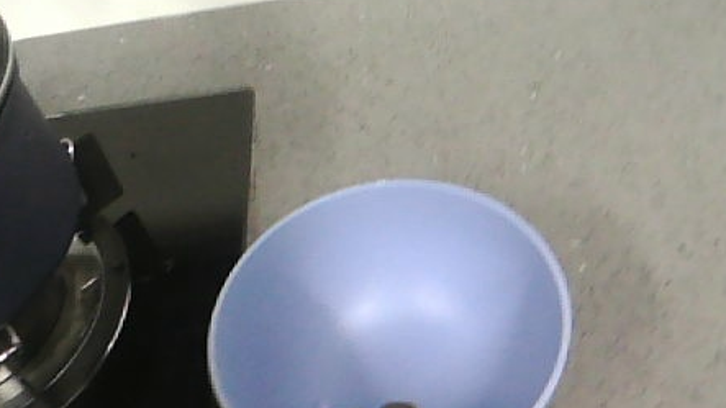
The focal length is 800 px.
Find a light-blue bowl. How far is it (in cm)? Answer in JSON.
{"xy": [417, 292], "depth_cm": 40.4}
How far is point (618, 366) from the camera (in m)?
0.380
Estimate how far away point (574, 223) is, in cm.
43.5
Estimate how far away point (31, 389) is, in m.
0.393
